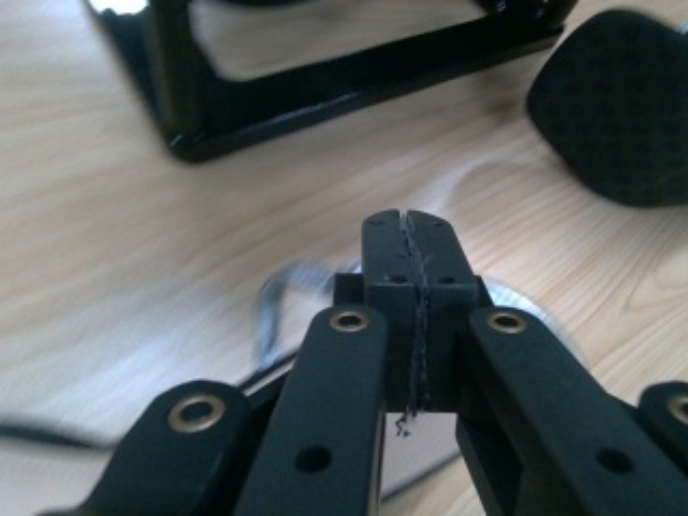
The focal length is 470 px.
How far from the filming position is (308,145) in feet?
0.779

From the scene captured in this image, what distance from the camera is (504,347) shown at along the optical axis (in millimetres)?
70

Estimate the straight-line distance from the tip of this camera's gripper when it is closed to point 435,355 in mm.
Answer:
29

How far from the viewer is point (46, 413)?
0.549ft

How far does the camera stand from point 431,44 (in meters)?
0.273

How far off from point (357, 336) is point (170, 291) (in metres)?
0.139

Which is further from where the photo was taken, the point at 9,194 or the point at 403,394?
the point at 9,194

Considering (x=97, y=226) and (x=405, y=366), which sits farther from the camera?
(x=97, y=226)

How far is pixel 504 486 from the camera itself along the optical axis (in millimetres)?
68

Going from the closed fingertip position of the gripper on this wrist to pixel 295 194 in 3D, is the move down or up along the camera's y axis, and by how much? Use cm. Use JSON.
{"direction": "up", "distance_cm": 3.2}

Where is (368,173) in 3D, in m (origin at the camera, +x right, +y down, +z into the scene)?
(0.013, -0.043, 0.238)

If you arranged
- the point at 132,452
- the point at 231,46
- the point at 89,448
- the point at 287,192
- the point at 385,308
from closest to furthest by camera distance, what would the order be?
the point at 132,452 → the point at 385,308 → the point at 89,448 → the point at 287,192 → the point at 231,46

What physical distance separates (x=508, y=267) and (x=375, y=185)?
0.079m

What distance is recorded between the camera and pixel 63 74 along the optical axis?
22.5 centimetres

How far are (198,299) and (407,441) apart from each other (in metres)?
0.102

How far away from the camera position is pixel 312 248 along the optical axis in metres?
0.214

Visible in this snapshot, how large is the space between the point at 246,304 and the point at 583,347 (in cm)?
16.1

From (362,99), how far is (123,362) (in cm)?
16.9

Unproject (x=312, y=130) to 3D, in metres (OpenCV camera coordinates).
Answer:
(-0.016, -0.066, 0.242)

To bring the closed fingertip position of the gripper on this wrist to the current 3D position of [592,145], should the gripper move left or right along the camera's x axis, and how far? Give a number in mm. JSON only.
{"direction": "right", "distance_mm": 112}

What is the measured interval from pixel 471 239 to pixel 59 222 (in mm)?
185

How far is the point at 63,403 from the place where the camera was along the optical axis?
0.170 meters

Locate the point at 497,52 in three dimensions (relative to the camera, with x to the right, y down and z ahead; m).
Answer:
(0.096, -0.128, 0.284)

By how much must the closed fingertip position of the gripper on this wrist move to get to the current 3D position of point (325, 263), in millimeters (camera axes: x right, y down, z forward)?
(-25, 0, 101)

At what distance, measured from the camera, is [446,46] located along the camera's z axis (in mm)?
275

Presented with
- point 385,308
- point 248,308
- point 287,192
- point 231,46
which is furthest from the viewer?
point 231,46
